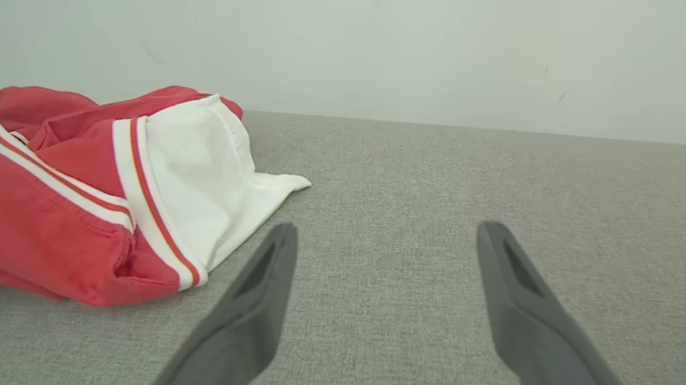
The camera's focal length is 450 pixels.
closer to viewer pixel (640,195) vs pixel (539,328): pixel (539,328)
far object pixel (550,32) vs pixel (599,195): pixel (550,32)
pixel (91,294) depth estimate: 233 millimeters
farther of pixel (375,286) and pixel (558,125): pixel (558,125)
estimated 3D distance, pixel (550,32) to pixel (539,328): 631 millimeters
